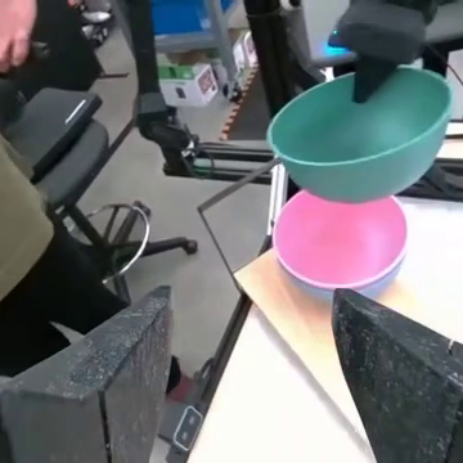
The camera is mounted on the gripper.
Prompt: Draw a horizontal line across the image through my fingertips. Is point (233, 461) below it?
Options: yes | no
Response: yes

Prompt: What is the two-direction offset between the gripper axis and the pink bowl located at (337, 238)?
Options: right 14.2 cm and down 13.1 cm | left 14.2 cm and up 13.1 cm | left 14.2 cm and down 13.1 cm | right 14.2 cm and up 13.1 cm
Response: right 14.2 cm and down 13.1 cm

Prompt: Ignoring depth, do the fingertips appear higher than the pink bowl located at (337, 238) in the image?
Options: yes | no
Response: no

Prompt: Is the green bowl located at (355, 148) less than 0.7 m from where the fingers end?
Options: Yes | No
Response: Yes

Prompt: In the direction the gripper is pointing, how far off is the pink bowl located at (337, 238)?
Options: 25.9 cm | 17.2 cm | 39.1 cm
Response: 39.1 cm

